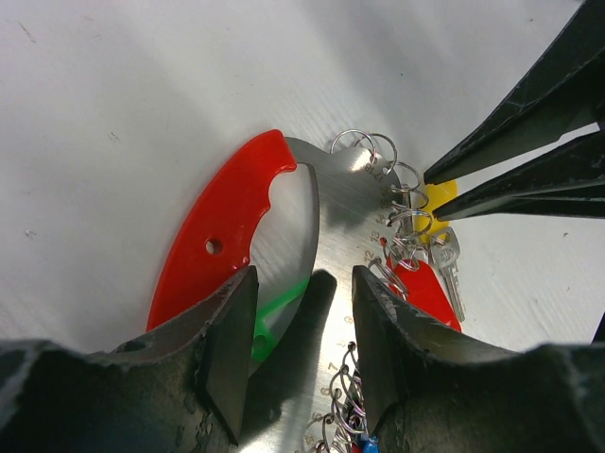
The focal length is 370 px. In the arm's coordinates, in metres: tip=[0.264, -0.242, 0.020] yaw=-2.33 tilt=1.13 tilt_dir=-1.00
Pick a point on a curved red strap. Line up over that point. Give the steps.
Curved red strap: at (211, 247)
Going straight down, the gripper lands at: (291, 274)
Error right in the image ≈ -0.036 m
Error up in the image ≈ 0.010 m
Image right, in the arm's axes = (cos(yaw), sin(yaw)) = (cos(-2.33), sin(-2.33)) = (-0.688, -0.725)
Image up, in the arm's axes = (-sin(yaw), cos(yaw)) = (0.725, -0.688)
Move = error right × image right + error up × image up = -0.036 × (-0.688, -0.725) + 0.010 × (0.725, -0.688) = (0.032, 0.019) m
Goal = tip + move = (0.264, -0.242) + (0.032, 0.019) = (0.296, -0.223) m
Length of the move = √(0.032² + 0.019²) = 0.037 m
Lined up already (within 0.02 m)? 0.037 ≥ 0.02, so no
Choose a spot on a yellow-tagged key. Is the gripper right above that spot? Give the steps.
Yellow-tagged key: at (440, 193)
Going straight down, the gripper lands at: (291, 274)
Error right in the image ≈ 0.088 m
Error up in the image ≈ 0.046 m
Image right, in the arm's axes = (cos(yaw), sin(yaw)) = (cos(-2.33), sin(-2.33)) = (-0.688, -0.725)
Image up, in the arm's axes = (-sin(yaw), cos(yaw)) = (0.725, -0.688)
Move = error right × image right + error up × image up = 0.088 × (-0.688, -0.725) + 0.046 × (0.725, -0.688) = (-0.027, -0.095) m
Goal = tip + move = (0.264, -0.242) + (-0.027, -0.095) = (0.237, -0.337) m
Length of the move = √((-0.027)² + (-0.095)²) = 0.099 m
Lined up (within 0.02 m)? 0.099 ≥ 0.02, so no
